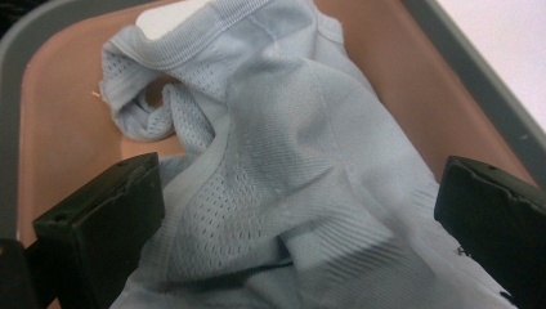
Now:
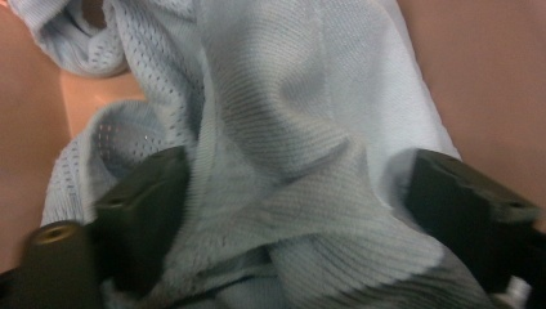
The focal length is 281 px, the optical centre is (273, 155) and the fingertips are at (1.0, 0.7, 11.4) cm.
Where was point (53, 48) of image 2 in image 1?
[122, 121]
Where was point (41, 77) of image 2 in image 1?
[109, 143]
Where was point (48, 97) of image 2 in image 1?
[113, 157]
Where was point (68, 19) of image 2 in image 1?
[135, 102]
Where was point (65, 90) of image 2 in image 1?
[123, 151]
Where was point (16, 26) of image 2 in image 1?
[100, 109]
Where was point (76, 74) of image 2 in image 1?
[134, 139]
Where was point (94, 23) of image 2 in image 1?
[152, 105]
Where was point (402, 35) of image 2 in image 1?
[376, 99]
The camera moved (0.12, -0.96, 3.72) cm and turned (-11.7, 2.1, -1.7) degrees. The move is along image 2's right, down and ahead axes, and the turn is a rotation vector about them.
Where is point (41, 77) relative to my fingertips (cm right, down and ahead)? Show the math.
Match in image 1: (109, 143)
Lens distortion: small
Corrected for the turn = (109, 143) rotated by (11.7, -2.1, 1.7) degrees = (91, 78)
Shift in x = 91 - 41 = 50 px
Pixels from centre = 91 - 273 = -182 px
Depth = (focal length * move right - pixels from centre * move ahead) / shift = (281 * 0.12 - (-182) * 3.72) / 50 = (33.72 - (-677.04)) / 50 = 710.76 / 50 = 14.2 cm
Right of the camera = (x - centre x) * depth / focal length = (41 - 273) * 14.2 / 281 = -11.7 cm
Down from the camera = (y - centre y) * depth / focal length = (77 - 155) * 14.2 / 281 = -3.9 cm
From the fingertips = (right, down, depth) - fingertips = (-11.7, -3.9, 14.2) - (1.0, 0.7, 11.4) = (-12.7, -4.6, 2.8) cm
Would closing now pinch that exact spot? no
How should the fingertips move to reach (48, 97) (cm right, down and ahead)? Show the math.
Match in image 1: (113, 157)
Lens distortion: small
Corrected for the turn = (113, 157) rotated by (11.7, -2.1, 1.7) degrees = (96, 93)
Shift in x = 96 - 48 = 48 px
Pixels from centre = 96 - 273 = -177 px
Depth = (focal length * move right - pixels from centre * move ahead) / shift = (281 * 0.12 - (-177) * 3.72) / 48 = (33.72 - (-658.44)) / 48 = 692.16 / 48 = 14.4 cm
Right of the camera: about -11.7 cm
Down from the camera: about -3.0 cm
From the fingertips = (right, down, depth) - fingertips = (-11.7, -3.0, 14.4) - (1.0, 0.7, 11.4) = (-12.7, -3.7, 3.0) cm
Would closing now pinch that exact spot? no
